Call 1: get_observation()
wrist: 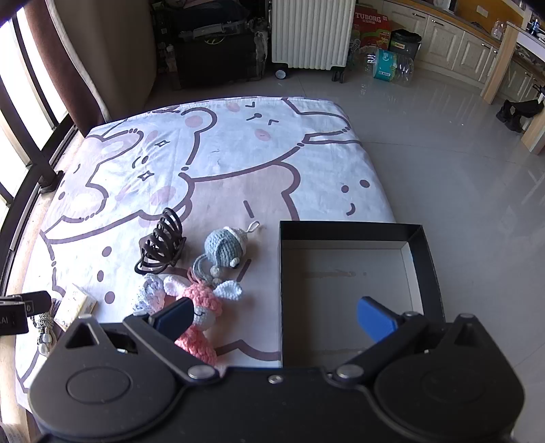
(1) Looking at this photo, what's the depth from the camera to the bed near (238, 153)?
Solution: Roughly 0.463m.
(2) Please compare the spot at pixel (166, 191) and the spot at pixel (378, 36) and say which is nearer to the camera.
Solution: Looks like the spot at pixel (166, 191).
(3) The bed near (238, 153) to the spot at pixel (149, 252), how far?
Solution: They're about 0.264m apart.
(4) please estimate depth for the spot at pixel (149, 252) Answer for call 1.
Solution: 0.288m.
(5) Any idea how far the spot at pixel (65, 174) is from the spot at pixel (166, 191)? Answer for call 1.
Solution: Around 0.365m, point to point.
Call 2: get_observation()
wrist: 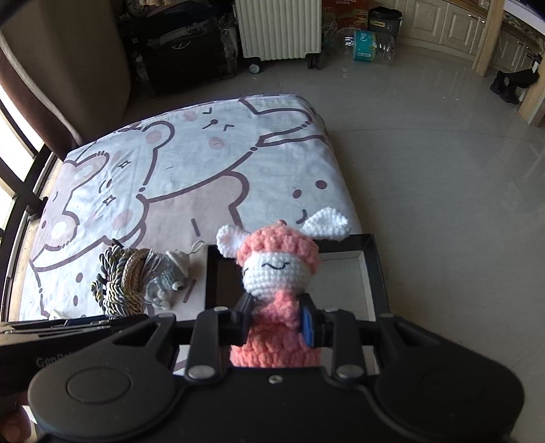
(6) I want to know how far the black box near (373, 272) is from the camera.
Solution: That's 0.288m.
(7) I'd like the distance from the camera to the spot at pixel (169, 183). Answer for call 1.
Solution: Somewhere near 0.424m.
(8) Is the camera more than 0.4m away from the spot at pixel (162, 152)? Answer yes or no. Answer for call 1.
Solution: yes
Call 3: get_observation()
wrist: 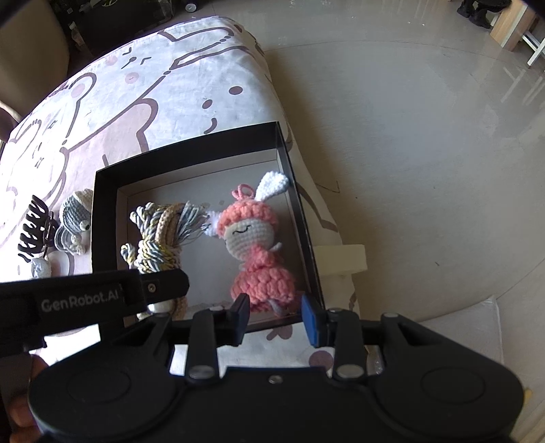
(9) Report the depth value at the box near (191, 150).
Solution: Estimated at 0.232m.
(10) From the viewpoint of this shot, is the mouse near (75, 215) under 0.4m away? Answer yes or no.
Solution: yes
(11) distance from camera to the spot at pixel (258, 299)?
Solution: That's 0.189m.
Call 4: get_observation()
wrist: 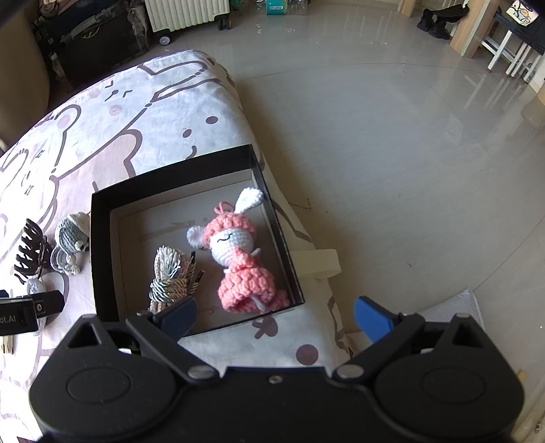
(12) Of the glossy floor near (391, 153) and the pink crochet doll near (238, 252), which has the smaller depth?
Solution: The pink crochet doll is nearer.
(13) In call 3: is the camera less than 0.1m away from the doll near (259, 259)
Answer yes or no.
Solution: no
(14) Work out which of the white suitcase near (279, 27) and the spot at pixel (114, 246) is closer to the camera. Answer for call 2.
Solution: The spot at pixel (114, 246), I think.
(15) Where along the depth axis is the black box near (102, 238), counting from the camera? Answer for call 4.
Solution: It's roughly 0.240m from the lens.
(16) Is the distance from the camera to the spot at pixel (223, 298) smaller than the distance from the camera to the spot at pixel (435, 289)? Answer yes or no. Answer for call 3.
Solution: yes
